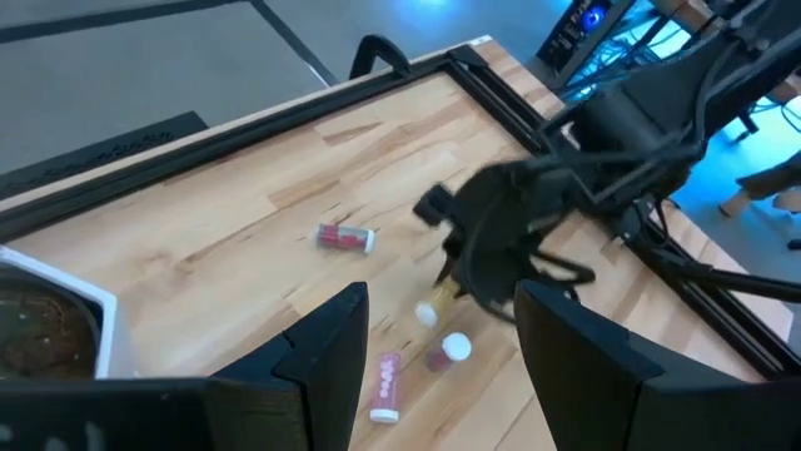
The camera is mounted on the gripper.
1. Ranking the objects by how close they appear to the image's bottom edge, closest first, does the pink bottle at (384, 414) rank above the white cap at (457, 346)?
yes
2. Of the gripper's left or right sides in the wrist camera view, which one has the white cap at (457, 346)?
right
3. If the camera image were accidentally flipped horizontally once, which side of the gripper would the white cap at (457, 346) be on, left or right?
left
